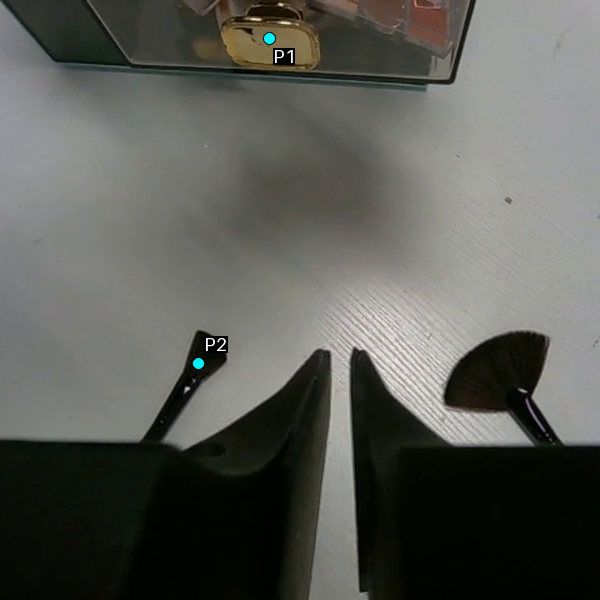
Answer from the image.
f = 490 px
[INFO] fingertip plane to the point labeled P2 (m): 0.109
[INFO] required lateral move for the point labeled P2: left
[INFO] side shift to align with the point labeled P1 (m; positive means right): -0.032
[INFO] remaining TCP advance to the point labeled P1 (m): 0.126
